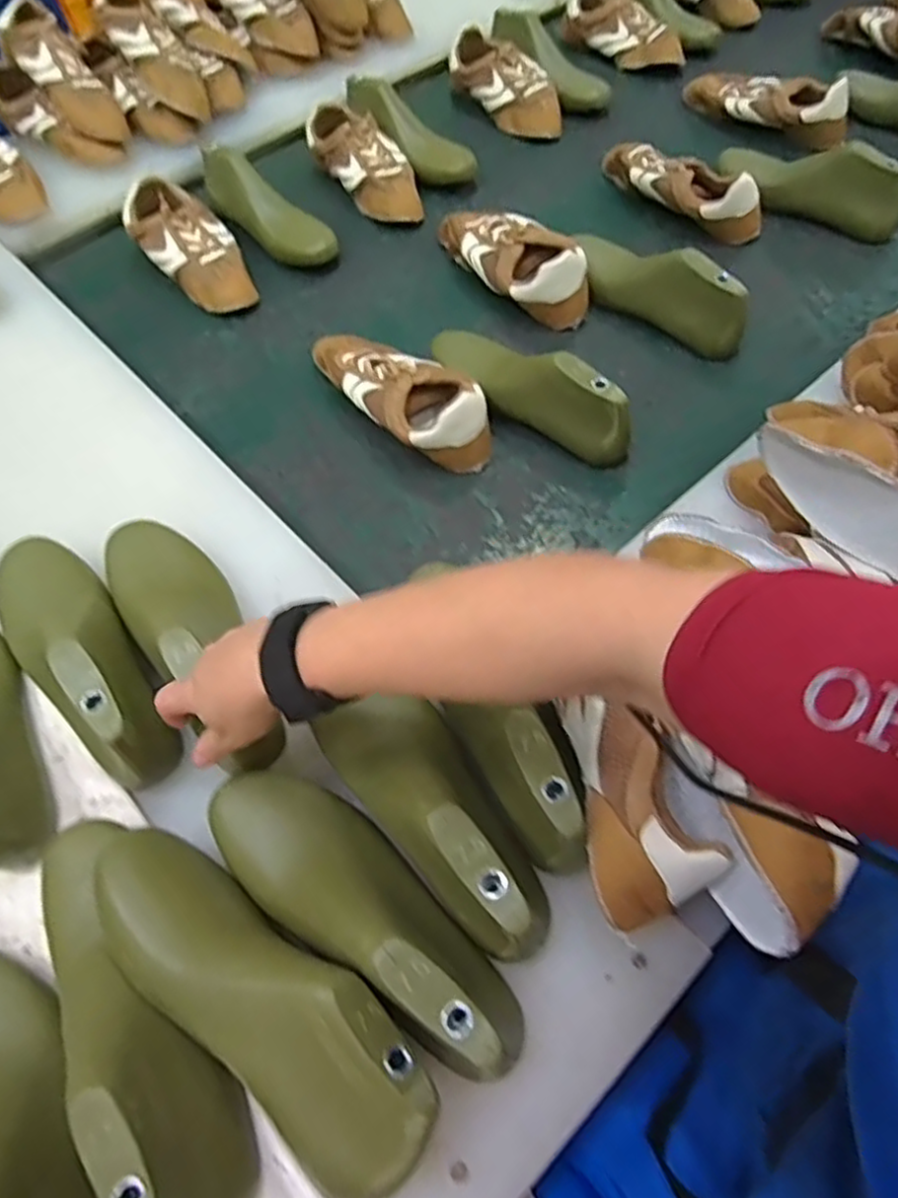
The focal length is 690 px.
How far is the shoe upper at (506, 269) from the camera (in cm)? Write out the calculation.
Edge pixels: (444, 217), (587, 313)
True size ≈ 20.5 cm
Size in the image = √((587 - 444)² + (313 - 217)²) = 172 px
Depth = focal length × true size / size in the image = 690 × 20.5 / 172 = 82.2 cm
